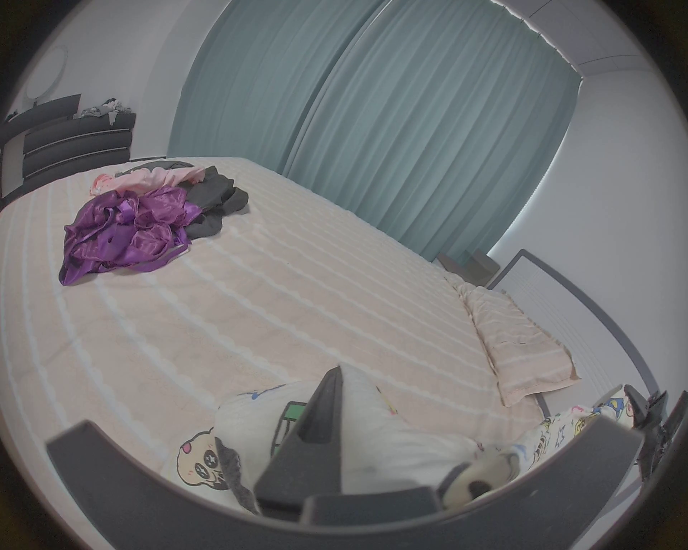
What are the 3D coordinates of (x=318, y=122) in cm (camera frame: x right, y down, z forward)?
(-17.4, -107.8, 107.4)

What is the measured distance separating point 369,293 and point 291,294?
0.22 metres

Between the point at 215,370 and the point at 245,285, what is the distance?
161 mm

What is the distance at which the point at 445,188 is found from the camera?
115.2 centimetres

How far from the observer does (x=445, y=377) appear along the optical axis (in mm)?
357

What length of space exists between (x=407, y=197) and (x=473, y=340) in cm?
105.1

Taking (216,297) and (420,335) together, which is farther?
(420,335)

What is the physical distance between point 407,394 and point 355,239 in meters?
0.61

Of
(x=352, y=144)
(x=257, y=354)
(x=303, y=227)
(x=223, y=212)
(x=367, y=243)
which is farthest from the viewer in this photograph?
(x=352, y=144)

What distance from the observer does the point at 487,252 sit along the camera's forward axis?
1300mm

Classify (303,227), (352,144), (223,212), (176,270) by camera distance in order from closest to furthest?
(176,270), (223,212), (303,227), (352,144)

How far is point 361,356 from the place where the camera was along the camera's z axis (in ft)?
1.01

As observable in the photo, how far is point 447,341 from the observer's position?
1.567 feet

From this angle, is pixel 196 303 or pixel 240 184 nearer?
pixel 196 303

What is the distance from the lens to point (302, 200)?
854 millimetres

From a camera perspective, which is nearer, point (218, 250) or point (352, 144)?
point (218, 250)

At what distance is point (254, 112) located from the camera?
43.35 inches

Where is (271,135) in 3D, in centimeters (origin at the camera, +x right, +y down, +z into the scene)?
(-56.0, -108.9, 118.4)

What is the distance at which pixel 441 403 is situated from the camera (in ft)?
0.95

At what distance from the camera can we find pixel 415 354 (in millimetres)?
376

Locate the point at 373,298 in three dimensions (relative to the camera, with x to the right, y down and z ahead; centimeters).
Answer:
(7.7, 6.1, 47.3)

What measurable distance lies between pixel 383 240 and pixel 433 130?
0.87m

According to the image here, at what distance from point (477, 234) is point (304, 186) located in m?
1.44
